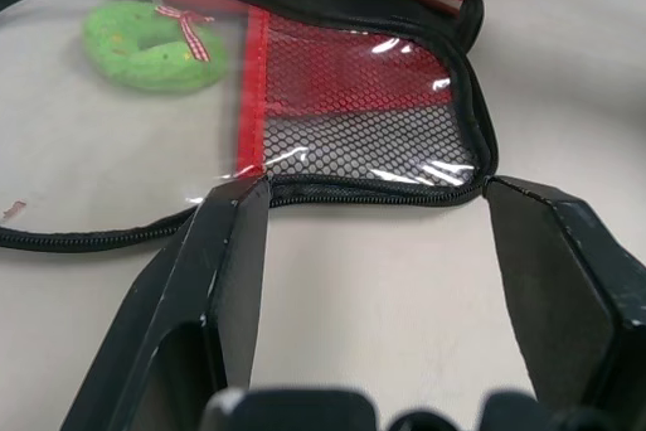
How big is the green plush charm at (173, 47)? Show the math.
True span ≈ 6.9 cm
Opposite edges: (84, 42), (224, 50)
Span in the image = √((224 − 84)² + (50 − 42)²) = 140 px
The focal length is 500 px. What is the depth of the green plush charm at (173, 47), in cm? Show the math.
Distance = focal length × true span ÷ span in the image = 500 × 6.9 ÷ 140 = 24.6 cm
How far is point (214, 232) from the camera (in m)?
0.07
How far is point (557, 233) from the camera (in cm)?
7.3
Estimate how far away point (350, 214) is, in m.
0.21
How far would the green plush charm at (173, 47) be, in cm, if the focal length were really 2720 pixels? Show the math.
Distance = focal length × true span ÷ span in the image = 2720 × 6.9 ÷ 140 = 134.1 cm
